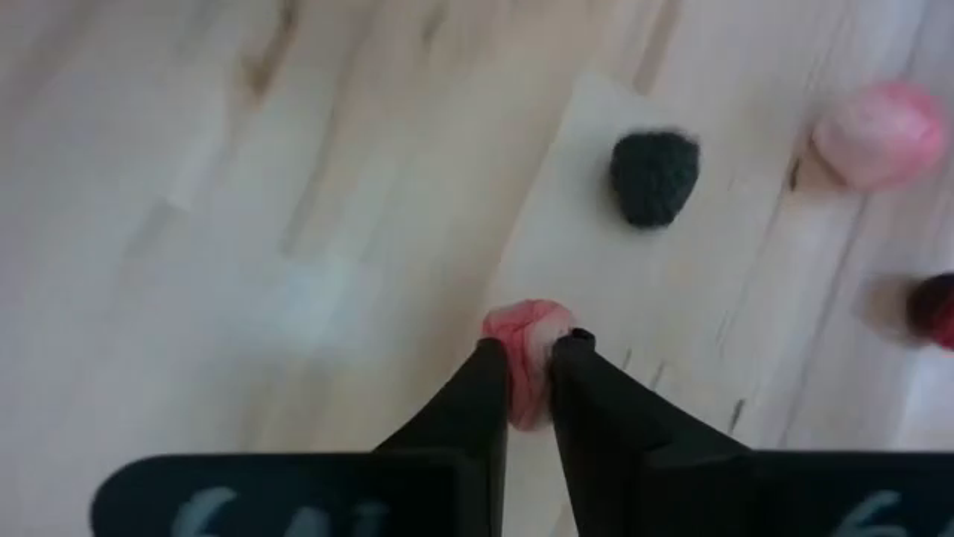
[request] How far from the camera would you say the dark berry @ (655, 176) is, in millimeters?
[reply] 130 mm
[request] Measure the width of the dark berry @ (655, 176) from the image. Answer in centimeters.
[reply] 2.4 cm
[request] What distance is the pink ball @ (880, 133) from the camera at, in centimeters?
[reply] 13.6 cm
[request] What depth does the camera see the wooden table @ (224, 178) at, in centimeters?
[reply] 13.2 cm
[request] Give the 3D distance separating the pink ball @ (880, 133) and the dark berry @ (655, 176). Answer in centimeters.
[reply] 6.9 cm
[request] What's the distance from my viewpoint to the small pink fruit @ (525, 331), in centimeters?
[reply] 10.8 cm
